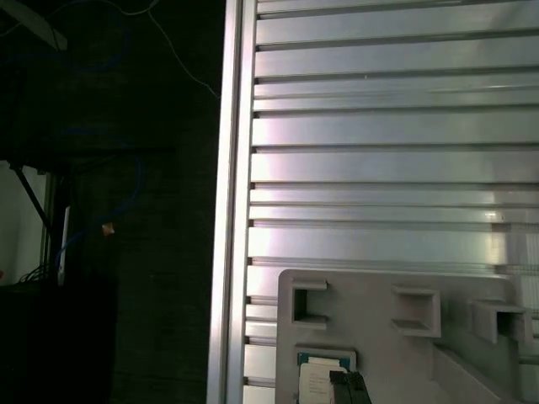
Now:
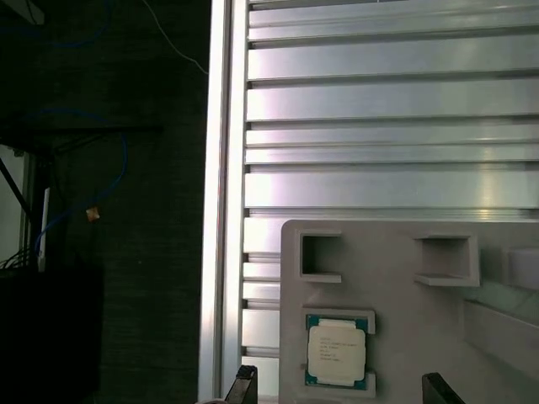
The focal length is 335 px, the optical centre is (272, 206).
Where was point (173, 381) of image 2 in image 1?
[181, 392]
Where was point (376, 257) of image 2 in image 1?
[361, 303]
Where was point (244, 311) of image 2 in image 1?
[246, 347]
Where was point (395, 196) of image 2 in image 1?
[378, 250]
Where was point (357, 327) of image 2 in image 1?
[340, 365]
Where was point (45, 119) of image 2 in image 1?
[66, 138]
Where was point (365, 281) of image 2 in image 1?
[350, 324]
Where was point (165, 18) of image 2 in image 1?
[180, 43]
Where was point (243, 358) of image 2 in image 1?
[245, 388]
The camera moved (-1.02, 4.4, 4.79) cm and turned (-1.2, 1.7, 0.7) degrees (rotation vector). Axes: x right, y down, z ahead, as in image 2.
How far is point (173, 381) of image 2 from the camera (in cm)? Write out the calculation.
In image 1: (181, 392)
Lens distortion: small
Without the rotation = (181, 392) rotated by (1.2, -1.7, -0.7) degrees = (174, 386)
Disparity in y = 386 - 381 = 5 px, too small to triangulate
Depth by eye ~ 122.4 cm
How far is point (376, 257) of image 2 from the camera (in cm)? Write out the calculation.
In image 1: (361, 303)
Lens distortion: small
Without the rotation = (361, 303) rotated by (1.2, -1.7, -0.7) degrees = (351, 294)
Disparity in y = 294 - 257 = 37 px
Pixels from centre = 294 - 206 = 88 px
Depth = (focal length * move down - pixels from centre * move ahead) / disparity = (335 * 4.4 - 88 * 4.79) / 37 = (1474 - 421.52) / 37 = 1052.48 / 37 = 28.4 cm
